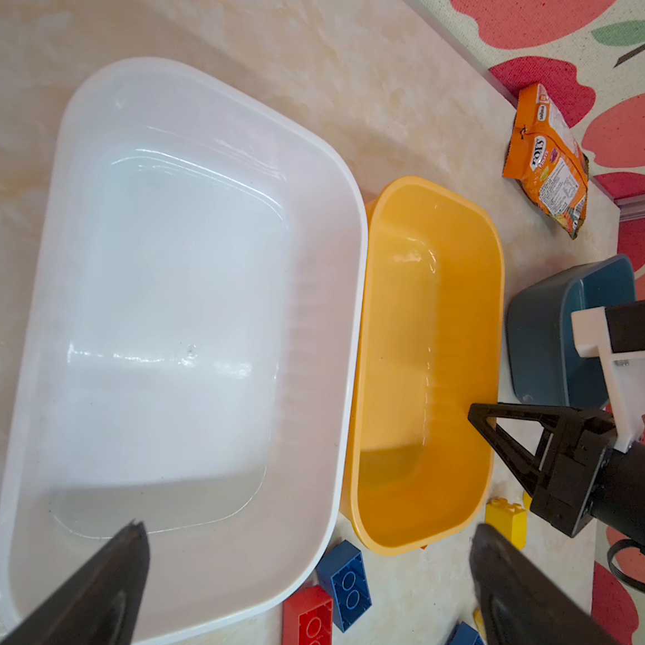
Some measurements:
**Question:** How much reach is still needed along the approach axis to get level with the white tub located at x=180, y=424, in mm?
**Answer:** 123mm

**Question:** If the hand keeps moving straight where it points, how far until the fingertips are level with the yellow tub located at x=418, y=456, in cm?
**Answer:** 20.4cm

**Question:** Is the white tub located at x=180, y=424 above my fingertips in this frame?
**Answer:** Yes

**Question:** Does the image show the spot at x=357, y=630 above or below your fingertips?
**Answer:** Below

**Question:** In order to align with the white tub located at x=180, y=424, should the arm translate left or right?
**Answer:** Left

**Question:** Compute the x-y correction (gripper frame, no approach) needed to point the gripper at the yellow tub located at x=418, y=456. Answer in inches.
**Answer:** Right: 4.2in, down: 6.9in

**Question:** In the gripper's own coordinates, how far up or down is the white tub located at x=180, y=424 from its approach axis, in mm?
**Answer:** Down: 67mm

